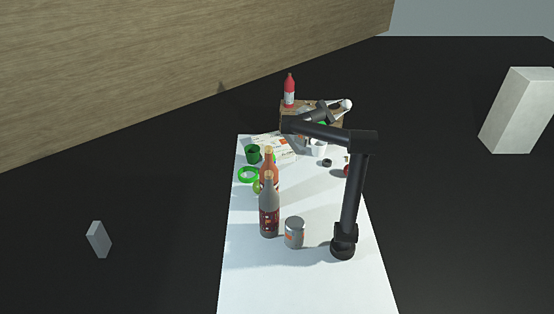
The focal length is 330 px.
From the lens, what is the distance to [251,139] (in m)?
1.721

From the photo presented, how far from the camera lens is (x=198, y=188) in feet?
9.168

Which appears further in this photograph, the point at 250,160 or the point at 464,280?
the point at 464,280

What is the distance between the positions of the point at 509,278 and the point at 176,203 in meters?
2.414

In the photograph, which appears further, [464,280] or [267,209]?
[464,280]

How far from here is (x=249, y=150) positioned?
1.613m

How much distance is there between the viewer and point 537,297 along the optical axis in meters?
2.063

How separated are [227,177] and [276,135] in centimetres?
127.4

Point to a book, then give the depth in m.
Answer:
[278, 147], 1.653 m

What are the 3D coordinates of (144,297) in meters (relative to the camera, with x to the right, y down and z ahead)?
(-0.814, 0.867, 2.045)

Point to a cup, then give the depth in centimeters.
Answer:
[317,149], 160.7 centimeters

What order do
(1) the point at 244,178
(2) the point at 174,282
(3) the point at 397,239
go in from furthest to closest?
(3) the point at 397,239 > (2) the point at 174,282 > (1) the point at 244,178

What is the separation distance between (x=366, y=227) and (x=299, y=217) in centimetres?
29.4

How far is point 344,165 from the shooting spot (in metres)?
1.601

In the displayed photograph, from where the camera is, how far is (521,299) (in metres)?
2.052

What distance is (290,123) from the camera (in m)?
1.170

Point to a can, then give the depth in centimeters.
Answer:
[294,232], 116.0 centimeters

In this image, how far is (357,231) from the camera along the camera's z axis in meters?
1.125

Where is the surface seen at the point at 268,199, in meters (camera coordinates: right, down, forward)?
(-0.030, 0.147, 1.140)

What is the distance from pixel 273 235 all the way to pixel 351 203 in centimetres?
35.4
